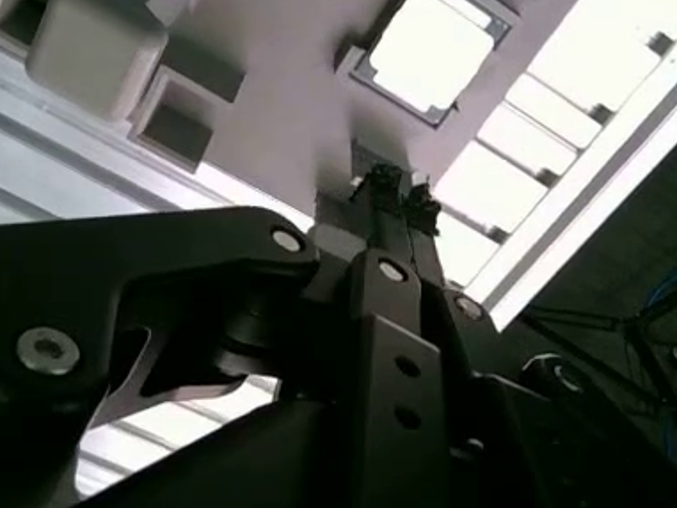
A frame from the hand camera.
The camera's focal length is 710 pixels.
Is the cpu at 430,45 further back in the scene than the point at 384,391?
yes
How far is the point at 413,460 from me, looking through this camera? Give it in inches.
About 3.1 inches from the camera.
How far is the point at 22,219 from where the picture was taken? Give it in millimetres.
377 millimetres or so.
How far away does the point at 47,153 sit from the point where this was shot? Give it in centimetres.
Somewhere near 35.7 centimetres.
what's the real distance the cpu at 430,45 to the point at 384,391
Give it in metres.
~0.245 metres
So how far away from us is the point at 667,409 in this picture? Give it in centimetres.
109.7 centimetres or so.
